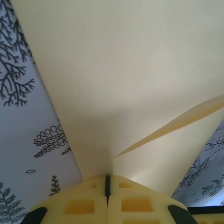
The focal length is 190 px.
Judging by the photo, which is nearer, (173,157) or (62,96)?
(62,96)

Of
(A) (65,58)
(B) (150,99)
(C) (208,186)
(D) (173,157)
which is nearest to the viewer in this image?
(A) (65,58)

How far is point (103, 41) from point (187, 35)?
39 mm

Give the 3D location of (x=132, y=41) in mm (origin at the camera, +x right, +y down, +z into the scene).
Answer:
(7, -26, 71)

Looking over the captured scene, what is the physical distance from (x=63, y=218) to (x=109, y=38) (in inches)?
2.36

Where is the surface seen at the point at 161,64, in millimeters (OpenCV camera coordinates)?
(21, -20, 82)

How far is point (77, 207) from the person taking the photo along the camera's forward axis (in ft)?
0.234

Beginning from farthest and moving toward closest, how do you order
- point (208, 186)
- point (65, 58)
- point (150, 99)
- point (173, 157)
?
point (208, 186)
point (173, 157)
point (150, 99)
point (65, 58)

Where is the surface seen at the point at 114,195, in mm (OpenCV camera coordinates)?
(1, 31, 70)

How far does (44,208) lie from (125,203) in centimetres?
2.8

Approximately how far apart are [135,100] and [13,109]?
0.154 ft

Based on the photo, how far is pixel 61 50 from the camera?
0.060 metres

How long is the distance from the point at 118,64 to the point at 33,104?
0.033 meters

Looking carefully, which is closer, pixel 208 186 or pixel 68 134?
pixel 68 134

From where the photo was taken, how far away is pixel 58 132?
7.0cm

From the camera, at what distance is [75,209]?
72 mm

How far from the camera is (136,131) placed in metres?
0.089

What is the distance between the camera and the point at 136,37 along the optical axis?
0.233 ft

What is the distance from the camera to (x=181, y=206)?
2.56 inches

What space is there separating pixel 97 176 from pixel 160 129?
0.125 feet

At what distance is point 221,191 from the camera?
6.70 inches

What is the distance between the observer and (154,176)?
0.362 feet

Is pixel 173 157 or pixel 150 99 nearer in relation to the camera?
pixel 150 99
